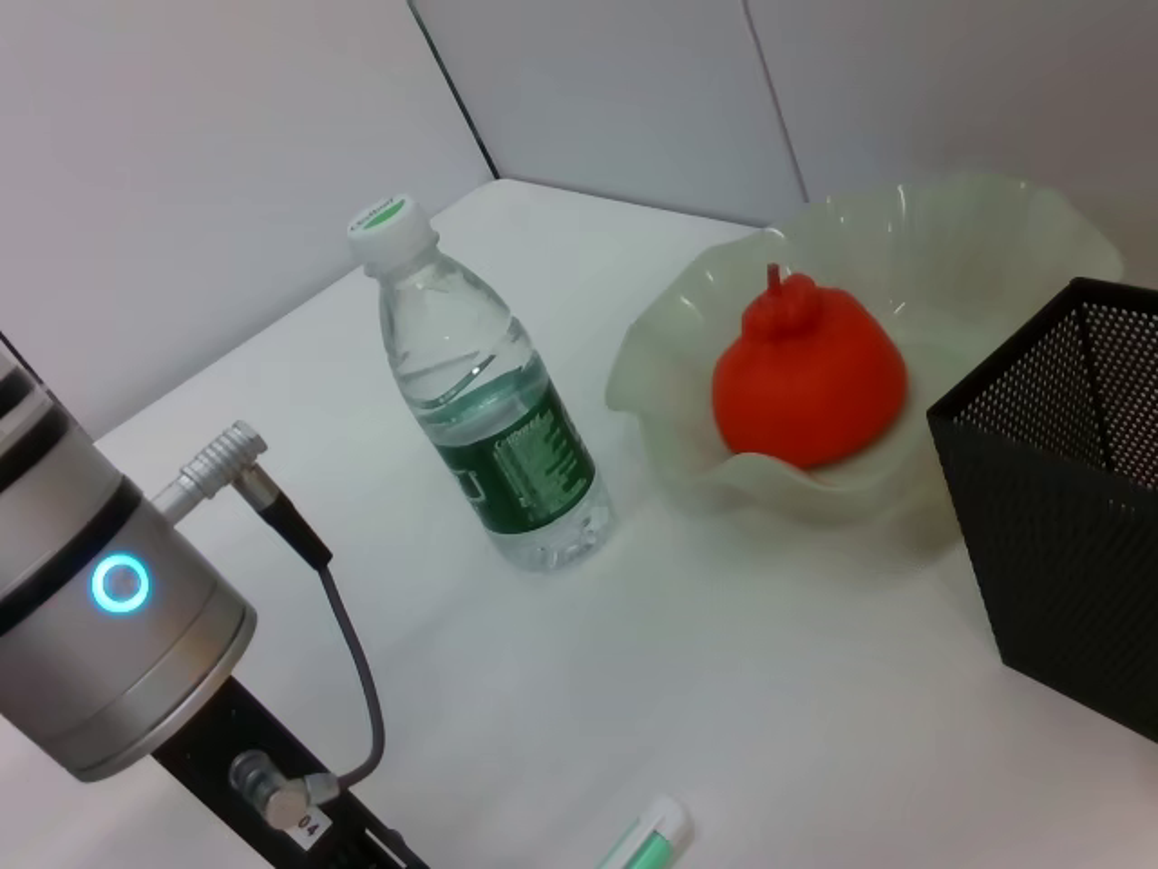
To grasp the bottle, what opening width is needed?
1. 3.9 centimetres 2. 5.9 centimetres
2.
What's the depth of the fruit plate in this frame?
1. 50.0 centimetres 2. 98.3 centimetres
1.
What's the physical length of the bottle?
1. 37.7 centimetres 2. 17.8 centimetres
2.
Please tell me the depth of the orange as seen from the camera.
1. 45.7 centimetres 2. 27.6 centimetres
1.
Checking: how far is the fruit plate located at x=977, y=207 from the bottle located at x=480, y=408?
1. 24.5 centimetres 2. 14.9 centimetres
1.
